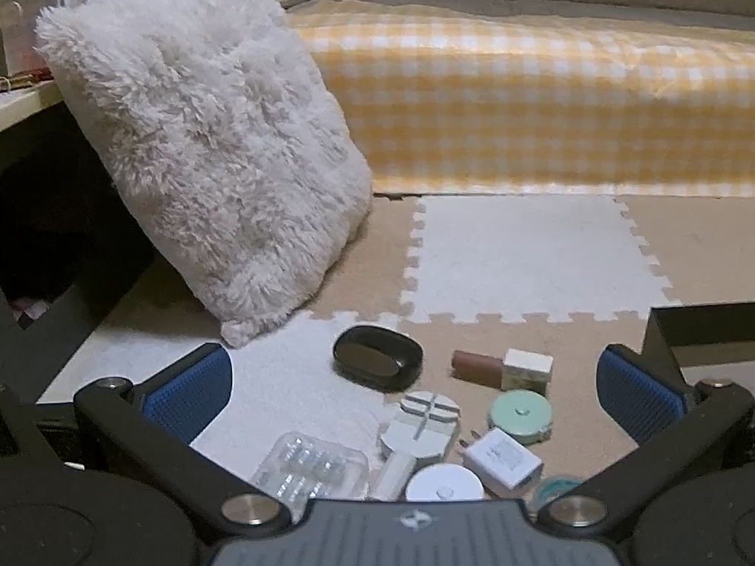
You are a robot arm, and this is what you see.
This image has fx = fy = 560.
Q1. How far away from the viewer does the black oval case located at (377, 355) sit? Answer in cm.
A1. Approximately 45.6 centimeters

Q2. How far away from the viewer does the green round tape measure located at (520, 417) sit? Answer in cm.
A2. Approximately 40.3 centimeters

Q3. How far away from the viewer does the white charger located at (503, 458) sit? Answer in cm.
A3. Approximately 35.6 centimeters

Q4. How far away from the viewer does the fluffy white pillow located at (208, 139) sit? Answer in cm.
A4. Approximately 47.2 centimeters

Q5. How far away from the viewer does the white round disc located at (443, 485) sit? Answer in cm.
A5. Approximately 34.5 centimeters

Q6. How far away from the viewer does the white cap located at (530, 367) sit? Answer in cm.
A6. Approximately 43.1 centimeters

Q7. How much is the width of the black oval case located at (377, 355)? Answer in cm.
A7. Approximately 5.5 centimeters

